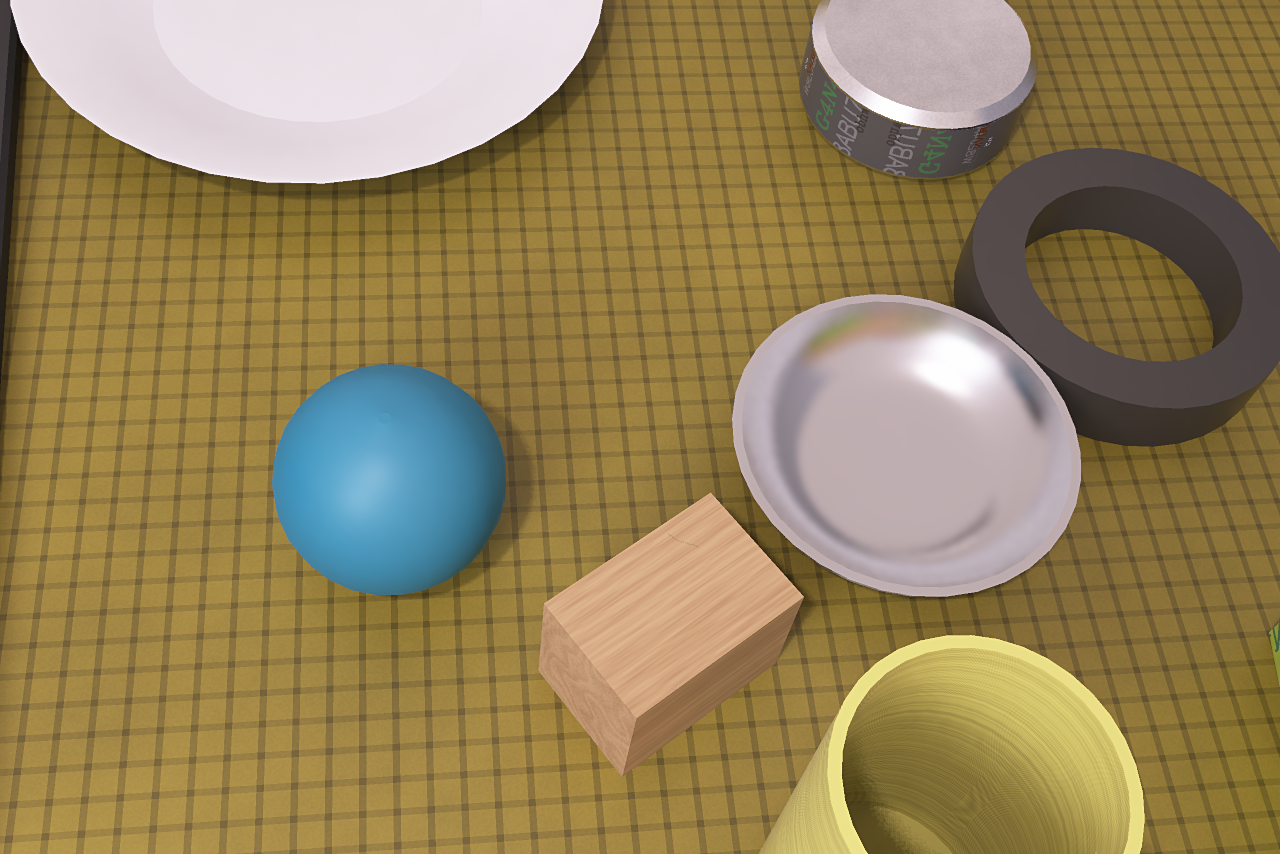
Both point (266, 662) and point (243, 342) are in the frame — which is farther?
point (243, 342)

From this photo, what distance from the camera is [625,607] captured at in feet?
1.301

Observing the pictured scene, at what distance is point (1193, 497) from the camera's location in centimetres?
48.7

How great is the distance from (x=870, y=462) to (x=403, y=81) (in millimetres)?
226

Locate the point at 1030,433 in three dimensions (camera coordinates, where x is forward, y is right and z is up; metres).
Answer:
(0.478, 0.127, -0.002)

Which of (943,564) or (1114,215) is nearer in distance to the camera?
(943,564)

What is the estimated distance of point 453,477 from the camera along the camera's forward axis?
400mm

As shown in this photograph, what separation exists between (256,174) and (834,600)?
23.7cm

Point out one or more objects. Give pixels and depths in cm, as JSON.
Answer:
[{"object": "ball", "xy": [389, 479], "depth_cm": 39.3}, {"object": "bowl", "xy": [906, 445], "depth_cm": 48.3}]

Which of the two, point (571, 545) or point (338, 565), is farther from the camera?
point (571, 545)

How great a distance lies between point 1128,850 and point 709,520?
150 millimetres

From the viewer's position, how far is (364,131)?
529 mm

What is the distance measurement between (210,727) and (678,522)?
0.475 feet

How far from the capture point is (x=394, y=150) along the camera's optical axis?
513mm

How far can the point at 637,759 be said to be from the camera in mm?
416

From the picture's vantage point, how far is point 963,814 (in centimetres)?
39.4

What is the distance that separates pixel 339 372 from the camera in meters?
0.483

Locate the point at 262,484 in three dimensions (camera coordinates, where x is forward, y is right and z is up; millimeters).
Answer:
(459, -118, -18)
